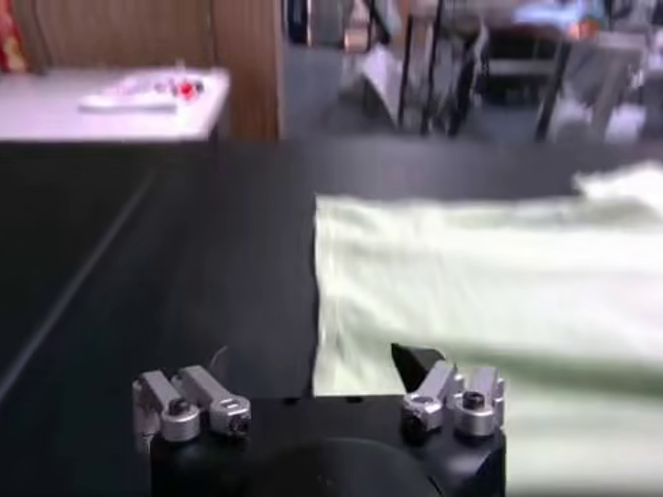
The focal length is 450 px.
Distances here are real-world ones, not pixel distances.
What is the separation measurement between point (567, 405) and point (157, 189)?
0.48 m

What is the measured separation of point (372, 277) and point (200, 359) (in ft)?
0.56

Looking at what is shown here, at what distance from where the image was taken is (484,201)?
1.821 feet

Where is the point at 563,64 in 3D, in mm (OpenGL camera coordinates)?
(1150, 917, -2303)

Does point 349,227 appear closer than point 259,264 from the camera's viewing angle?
No

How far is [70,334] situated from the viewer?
33.1cm

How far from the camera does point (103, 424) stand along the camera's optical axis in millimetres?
268

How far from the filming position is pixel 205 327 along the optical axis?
0.35m

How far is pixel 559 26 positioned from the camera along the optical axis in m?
1.75

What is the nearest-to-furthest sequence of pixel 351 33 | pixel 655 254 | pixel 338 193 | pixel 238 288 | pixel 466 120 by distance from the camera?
pixel 238 288, pixel 655 254, pixel 338 193, pixel 466 120, pixel 351 33

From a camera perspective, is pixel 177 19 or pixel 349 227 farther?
pixel 177 19

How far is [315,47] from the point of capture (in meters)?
5.90

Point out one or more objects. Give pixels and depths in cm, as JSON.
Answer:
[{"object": "shirt", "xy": [511, 284], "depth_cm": 41.4}]

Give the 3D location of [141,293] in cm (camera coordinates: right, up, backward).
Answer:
(-16.8, -4.0, -37.7)

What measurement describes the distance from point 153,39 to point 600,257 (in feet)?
4.41

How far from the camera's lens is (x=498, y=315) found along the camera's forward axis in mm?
376

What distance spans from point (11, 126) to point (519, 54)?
3.91 meters

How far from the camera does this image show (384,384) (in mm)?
312
